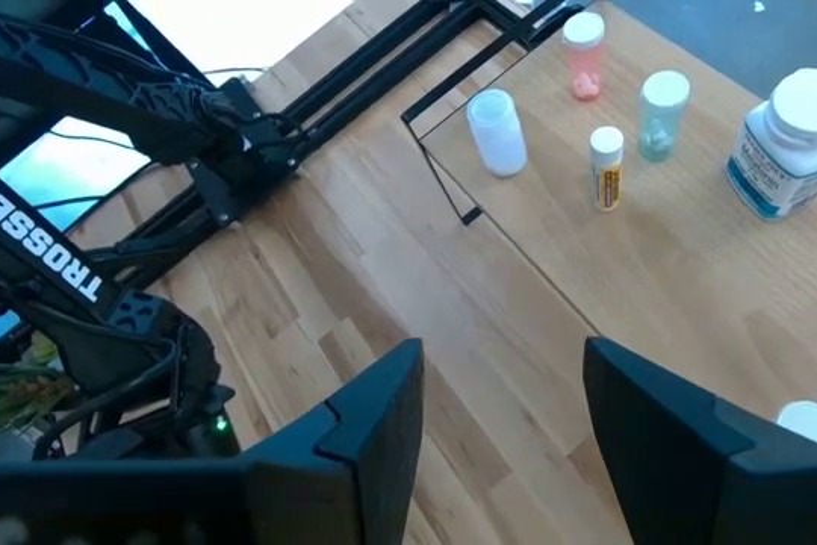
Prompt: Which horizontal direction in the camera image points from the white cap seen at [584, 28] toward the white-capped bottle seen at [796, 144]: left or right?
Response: right

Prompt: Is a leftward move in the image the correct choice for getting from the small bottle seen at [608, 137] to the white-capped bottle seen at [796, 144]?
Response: no

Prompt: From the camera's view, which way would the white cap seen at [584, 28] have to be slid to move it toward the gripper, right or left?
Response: left

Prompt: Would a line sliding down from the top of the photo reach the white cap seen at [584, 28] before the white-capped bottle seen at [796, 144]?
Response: yes

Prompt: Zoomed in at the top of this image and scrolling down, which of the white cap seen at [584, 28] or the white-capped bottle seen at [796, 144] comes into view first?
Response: the white cap

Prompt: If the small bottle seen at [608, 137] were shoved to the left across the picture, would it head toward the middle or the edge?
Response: the middle

